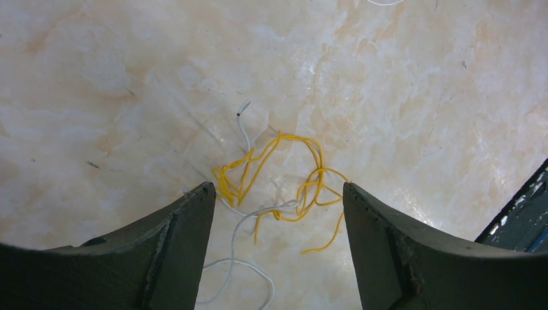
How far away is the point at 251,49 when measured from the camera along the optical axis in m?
0.211

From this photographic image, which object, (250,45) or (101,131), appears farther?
(250,45)

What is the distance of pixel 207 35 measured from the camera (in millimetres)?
201

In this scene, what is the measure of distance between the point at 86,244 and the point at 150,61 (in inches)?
5.93

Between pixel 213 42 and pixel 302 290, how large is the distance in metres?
0.221

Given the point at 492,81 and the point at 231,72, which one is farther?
the point at 492,81

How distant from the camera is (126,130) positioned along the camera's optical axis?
0.637ft

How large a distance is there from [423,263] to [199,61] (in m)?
0.189

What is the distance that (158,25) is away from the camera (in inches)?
7.53

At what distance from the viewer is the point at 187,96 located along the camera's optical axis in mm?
203

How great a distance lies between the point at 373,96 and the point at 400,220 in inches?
6.86

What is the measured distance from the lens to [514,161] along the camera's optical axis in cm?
30.8

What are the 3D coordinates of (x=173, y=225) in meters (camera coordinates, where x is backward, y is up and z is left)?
(-0.092, -0.023, 0.035)

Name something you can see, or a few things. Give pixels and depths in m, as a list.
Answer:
- tabletop (413, 84): 0.257 m

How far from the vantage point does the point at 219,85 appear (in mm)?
208

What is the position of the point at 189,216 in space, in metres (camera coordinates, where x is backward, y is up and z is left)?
(-0.108, -0.024, 0.035)

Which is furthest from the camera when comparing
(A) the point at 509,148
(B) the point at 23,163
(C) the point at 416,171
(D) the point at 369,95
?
(A) the point at 509,148

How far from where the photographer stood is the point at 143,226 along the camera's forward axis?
8.9 cm
